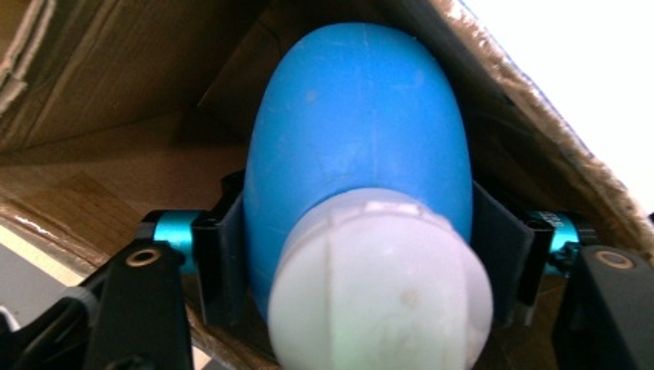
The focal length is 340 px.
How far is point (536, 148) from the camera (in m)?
0.089
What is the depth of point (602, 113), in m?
0.232
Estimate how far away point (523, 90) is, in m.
0.072
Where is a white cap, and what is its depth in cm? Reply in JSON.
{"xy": [383, 299], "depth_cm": 5.3}
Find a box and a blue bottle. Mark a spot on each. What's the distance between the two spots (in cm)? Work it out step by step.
Box: pixel (134, 77), depth ≈ 12.3 cm
Blue bottle: pixel (360, 182), depth ≈ 7.0 cm
Gap in the image plane ≈ 8.7 cm
Depth gap = 12.3 − 7.0 = 5.3 cm
Straight-line distance = √(gap in the image plane² + depth gap²) = √(8.7² + 5.3²) = 10.2 cm
